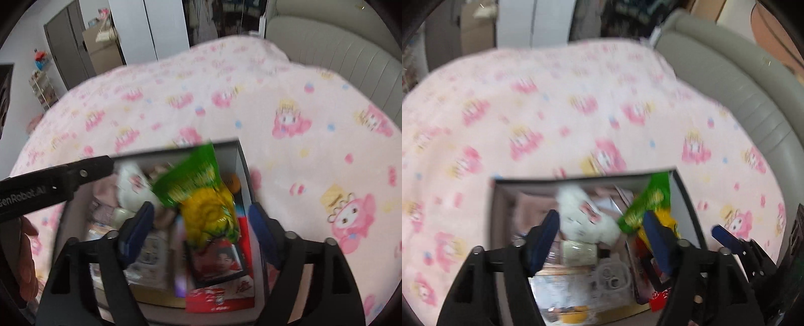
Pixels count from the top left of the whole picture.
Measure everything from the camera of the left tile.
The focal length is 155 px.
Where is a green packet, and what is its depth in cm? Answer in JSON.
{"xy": [198, 175], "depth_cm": 21.2}
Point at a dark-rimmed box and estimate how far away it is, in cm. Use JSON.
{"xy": [242, 160], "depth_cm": 20.3}
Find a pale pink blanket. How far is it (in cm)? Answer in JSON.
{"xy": [289, 155], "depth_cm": 24.2}
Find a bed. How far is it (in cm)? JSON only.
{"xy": [289, 83], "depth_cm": 29.4}
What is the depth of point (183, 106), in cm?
43.3
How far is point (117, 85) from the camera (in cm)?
63.6
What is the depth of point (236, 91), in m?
0.367
